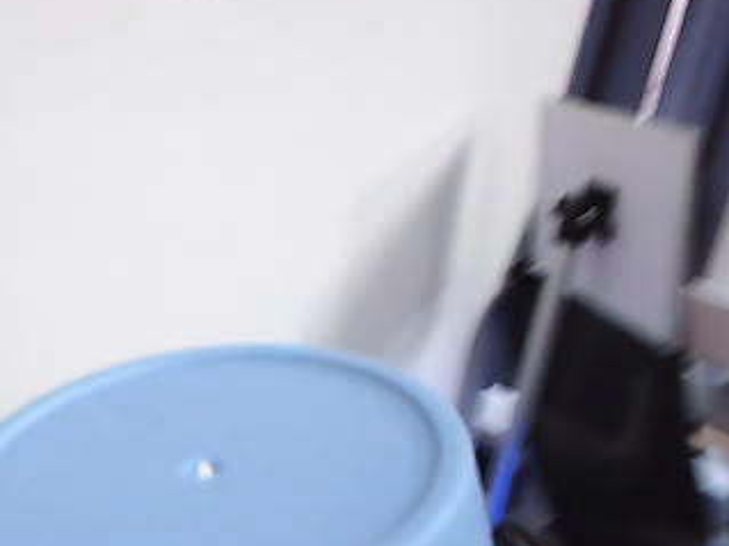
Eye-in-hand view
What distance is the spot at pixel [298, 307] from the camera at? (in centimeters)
110 cm
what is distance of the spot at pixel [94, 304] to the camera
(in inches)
34 in
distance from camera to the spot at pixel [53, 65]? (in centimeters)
76 cm
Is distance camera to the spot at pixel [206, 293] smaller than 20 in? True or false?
false
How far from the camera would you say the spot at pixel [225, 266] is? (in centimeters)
99 cm
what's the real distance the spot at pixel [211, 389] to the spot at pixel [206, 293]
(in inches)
34 in
